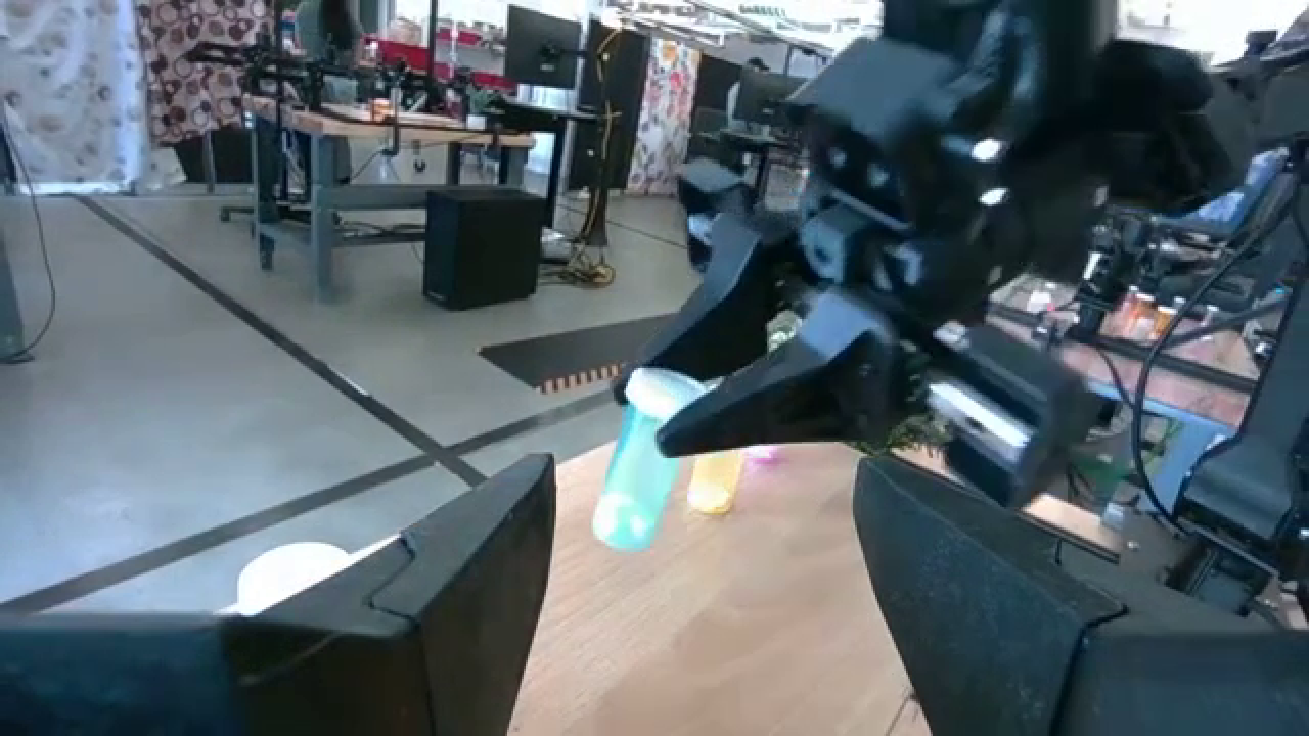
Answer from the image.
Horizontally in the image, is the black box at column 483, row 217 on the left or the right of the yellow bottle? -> left
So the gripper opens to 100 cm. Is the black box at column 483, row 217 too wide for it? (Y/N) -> N
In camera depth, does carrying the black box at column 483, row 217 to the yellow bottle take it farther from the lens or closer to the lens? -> closer
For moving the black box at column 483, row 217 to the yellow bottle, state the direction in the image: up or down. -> down
